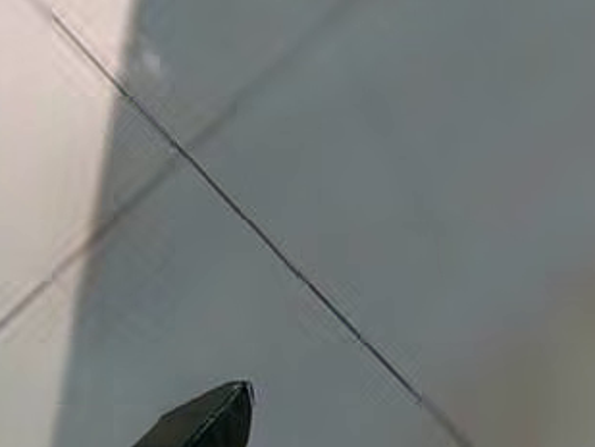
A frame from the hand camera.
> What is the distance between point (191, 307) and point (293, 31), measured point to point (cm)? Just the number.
32.0
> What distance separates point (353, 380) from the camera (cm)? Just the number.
73.9
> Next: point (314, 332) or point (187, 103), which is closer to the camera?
point (314, 332)
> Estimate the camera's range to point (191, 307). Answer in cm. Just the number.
85.5
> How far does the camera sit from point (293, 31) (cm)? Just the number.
90.5
